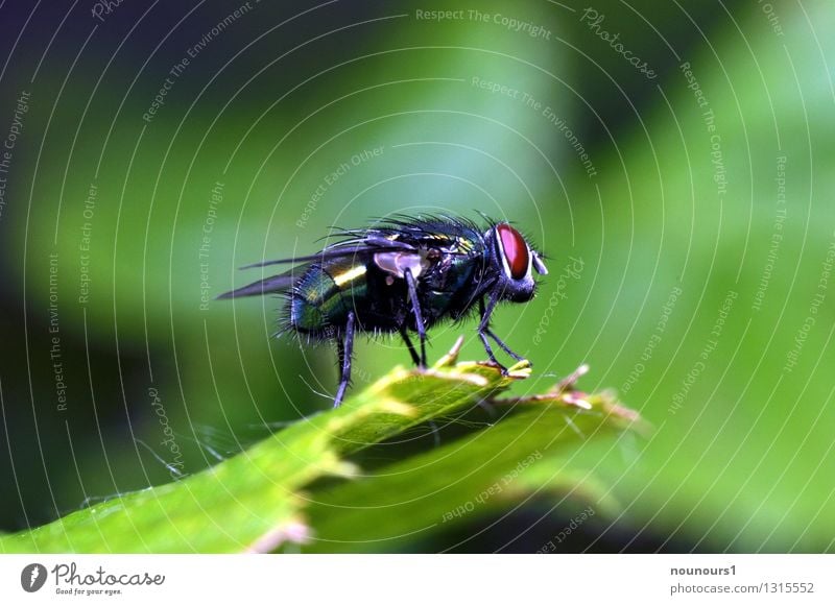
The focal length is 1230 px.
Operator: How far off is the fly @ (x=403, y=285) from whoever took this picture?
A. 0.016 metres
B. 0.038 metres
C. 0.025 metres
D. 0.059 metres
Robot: B. 0.038 metres
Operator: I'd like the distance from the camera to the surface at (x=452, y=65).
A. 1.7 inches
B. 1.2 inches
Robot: A. 1.7 inches
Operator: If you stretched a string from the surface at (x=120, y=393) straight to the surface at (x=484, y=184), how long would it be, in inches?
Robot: 0.6 inches
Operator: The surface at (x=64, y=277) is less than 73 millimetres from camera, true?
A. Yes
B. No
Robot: A. Yes
